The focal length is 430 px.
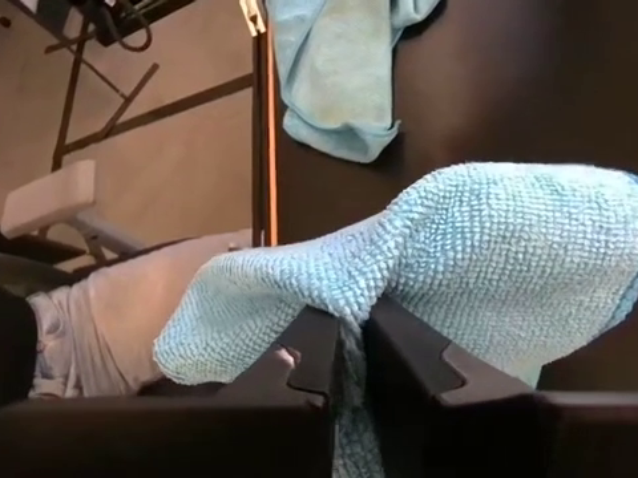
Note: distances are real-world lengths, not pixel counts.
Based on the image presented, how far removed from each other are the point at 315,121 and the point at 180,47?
5.674 ft

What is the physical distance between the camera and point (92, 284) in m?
0.733

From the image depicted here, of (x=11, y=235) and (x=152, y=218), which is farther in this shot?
(x=152, y=218)

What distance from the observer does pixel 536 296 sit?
0.110m

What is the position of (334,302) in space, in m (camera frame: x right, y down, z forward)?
(0.003, 0.013, 0.090)

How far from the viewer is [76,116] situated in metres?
2.046

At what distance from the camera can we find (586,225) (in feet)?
0.343

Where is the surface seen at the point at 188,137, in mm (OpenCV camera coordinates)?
(-498, -386, 1636)

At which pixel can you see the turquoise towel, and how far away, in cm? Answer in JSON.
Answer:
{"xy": [360, 303], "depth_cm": 9.1}

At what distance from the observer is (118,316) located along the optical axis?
0.698 metres

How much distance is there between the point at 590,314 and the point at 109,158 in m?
1.991

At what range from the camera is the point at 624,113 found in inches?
11.81

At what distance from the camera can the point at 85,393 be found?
2.207ft

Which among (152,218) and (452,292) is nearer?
(452,292)

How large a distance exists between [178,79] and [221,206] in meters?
0.698

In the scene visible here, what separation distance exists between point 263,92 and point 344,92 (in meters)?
0.114

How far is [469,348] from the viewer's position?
117 mm

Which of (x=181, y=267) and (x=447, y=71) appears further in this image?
(x=181, y=267)
